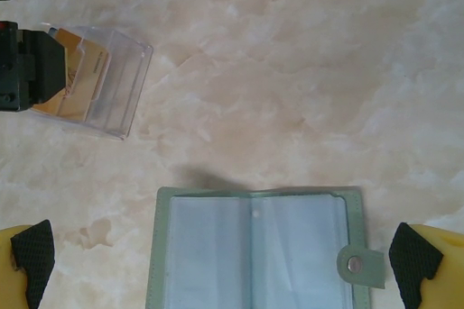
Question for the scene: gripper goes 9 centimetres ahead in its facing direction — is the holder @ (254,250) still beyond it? yes
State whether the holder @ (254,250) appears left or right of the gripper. That's right.
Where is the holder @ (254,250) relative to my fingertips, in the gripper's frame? Move the gripper 2.7 centimetres to the right, 14.0 centimetres down and 12.5 centimetres forward.
